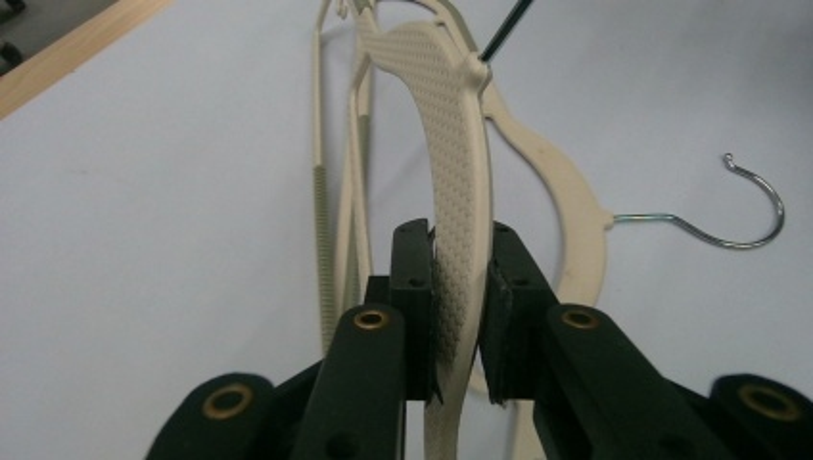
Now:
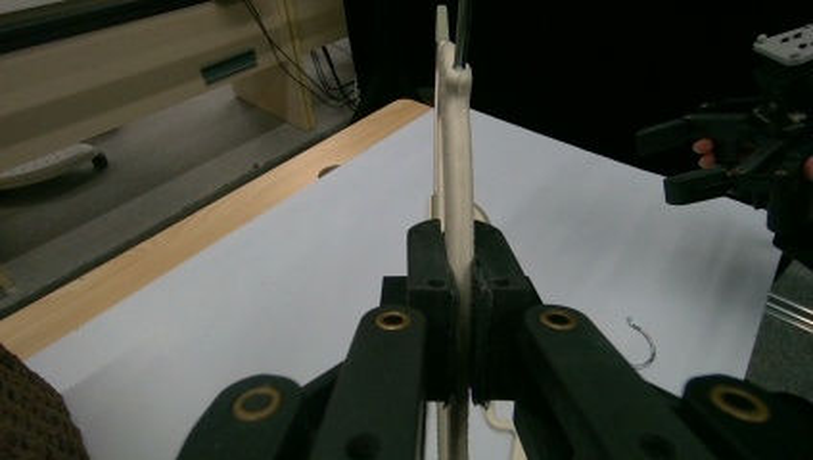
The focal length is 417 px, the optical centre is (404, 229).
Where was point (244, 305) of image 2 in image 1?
[47, 211]
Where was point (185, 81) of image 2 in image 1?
out of view
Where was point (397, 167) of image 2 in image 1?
out of view
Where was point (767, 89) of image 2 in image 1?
out of view
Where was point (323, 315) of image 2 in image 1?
[175, 212]
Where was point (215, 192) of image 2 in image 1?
hidden
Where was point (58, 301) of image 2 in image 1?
out of view
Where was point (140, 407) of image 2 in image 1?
out of view
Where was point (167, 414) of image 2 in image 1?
out of view
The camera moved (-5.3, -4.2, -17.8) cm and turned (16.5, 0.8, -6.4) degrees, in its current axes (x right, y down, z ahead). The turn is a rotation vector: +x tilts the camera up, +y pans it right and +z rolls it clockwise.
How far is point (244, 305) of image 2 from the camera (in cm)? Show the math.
Same point in image 1: (47, 211)
Lens distortion: small
Without the rotation = (47, 211) rotated by (-16.5, -0.8, 6.4) degrees = (29, 291)
Parallax in x = 29 - 244 = -215 px
Pixels from centre = 29 - 404 = -375 px
Depth = (focal length * move right - pixels from centre * move ahead) / parallax = (417 * (-5.3) - (-375) * (-17.8)) / (-215) = (-2210.1 - 6675) / (-215) = -8885.1 / (-215) = 41.3 cm
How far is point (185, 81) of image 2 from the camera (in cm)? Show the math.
Same point in image 1: out of view, so can't triangulate
Depth ≈ 135.8 cm
